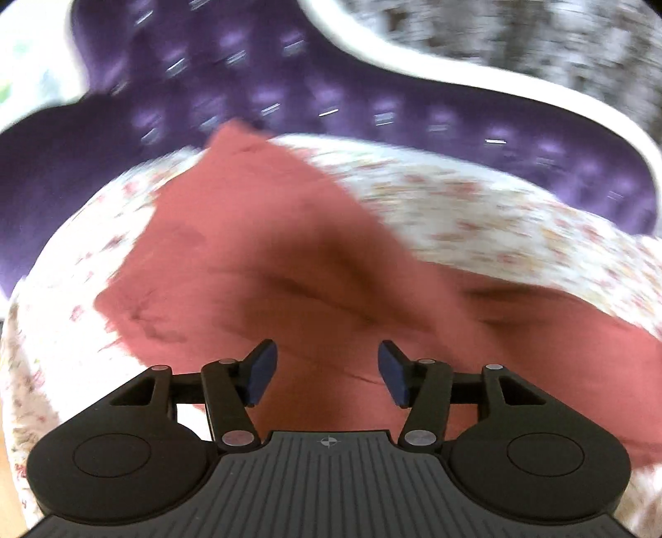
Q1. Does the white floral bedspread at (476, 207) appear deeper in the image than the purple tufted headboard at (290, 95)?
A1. No.

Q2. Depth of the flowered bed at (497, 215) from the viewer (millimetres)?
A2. 381

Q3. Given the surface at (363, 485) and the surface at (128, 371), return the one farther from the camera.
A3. surface at (128, 371)

